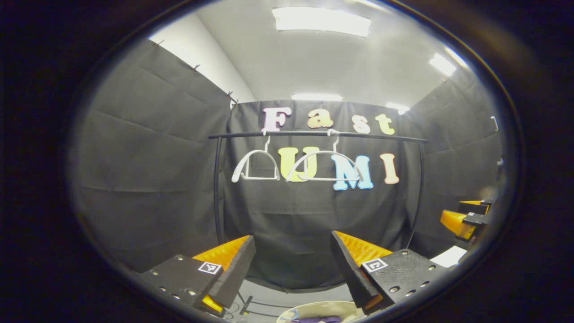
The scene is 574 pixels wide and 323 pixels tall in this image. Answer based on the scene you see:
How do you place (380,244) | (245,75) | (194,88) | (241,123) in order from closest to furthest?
(380,244) < (194,88) < (241,123) < (245,75)

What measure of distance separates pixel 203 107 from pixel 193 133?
1.049 feet

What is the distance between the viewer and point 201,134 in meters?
1.068

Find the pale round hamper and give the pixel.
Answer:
(320,309)

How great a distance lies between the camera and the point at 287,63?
1.893 meters

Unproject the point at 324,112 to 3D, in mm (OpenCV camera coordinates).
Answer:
(379, -572, 1327)

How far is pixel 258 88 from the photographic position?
8.469 ft

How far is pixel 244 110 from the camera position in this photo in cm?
146.7

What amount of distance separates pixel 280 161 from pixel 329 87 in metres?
2.216

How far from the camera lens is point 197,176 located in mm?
999

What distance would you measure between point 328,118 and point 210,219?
1.532 meters

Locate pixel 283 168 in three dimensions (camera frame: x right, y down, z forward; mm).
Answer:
(-26, 55, 1178)

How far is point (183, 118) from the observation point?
2.831 feet

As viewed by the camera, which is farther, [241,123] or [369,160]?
[241,123]

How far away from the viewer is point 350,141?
1.073 metres

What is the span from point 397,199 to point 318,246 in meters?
0.714

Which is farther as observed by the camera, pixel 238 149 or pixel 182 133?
pixel 238 149

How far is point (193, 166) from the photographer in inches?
38.16
